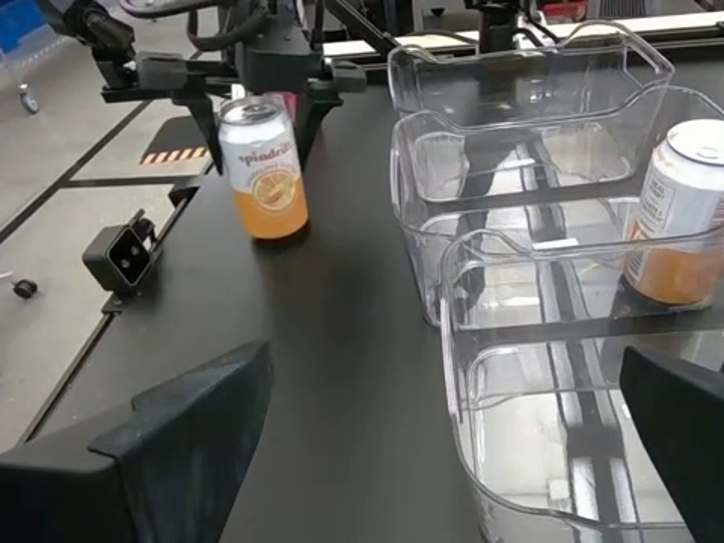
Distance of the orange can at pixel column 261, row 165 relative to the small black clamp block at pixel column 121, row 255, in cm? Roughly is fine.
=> Around 15 cm.
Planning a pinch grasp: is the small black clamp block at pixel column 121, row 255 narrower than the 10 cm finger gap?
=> yes
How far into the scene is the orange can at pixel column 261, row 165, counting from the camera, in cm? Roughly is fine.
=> Depth: 42 cm.
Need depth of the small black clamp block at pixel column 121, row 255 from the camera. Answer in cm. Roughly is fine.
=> Roughly 44 cm.
